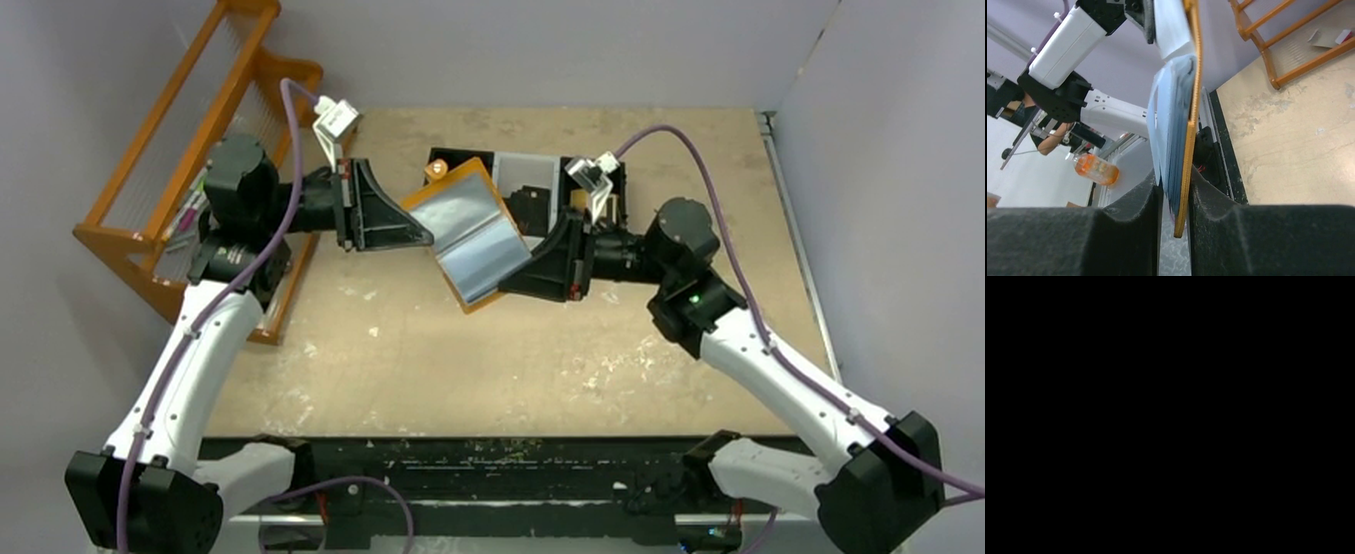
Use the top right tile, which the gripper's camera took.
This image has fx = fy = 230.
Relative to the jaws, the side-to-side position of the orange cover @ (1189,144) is 0.7 cm right.
